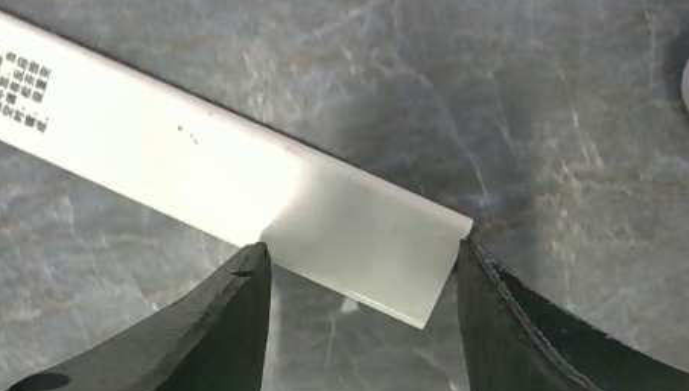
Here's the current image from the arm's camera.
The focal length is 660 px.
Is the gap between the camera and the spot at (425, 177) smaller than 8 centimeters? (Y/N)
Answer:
N.
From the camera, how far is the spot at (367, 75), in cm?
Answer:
14.8 centimeters.
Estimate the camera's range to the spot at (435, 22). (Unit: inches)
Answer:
5.7 inches.
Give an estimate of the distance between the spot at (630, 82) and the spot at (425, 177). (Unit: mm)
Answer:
49 millimeters.
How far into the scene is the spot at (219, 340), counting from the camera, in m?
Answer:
0.098 meters.
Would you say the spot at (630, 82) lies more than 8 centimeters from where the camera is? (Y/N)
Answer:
Y.
